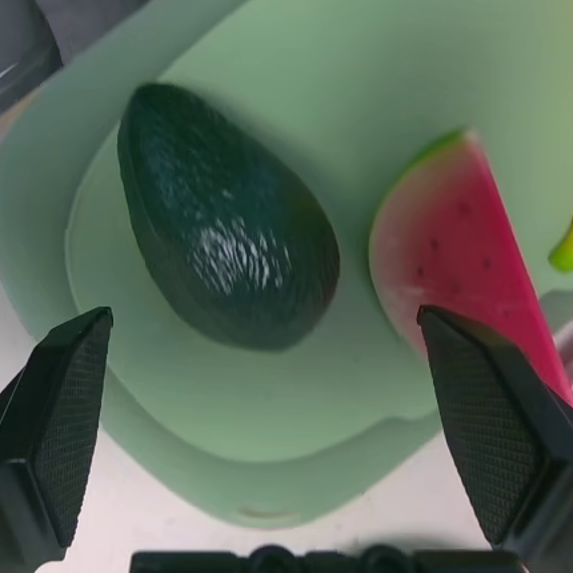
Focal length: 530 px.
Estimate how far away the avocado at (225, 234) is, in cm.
16.8
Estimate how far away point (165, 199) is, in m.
0.15
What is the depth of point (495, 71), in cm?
21.9
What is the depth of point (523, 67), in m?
0.22
